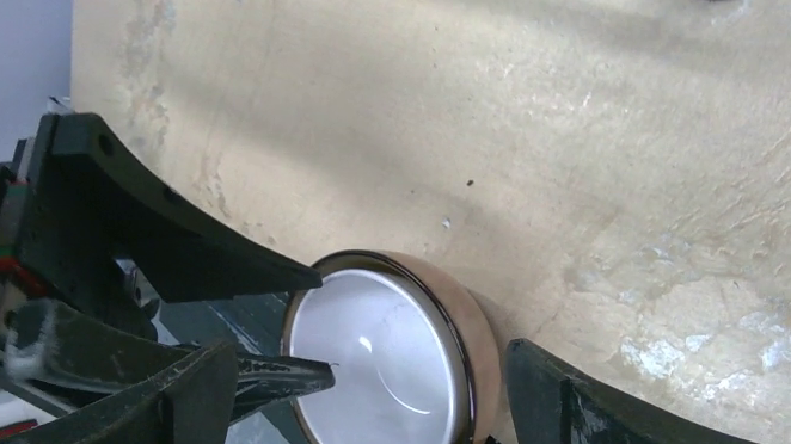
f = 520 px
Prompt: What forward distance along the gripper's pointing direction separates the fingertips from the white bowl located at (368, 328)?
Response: 7.8 cm.

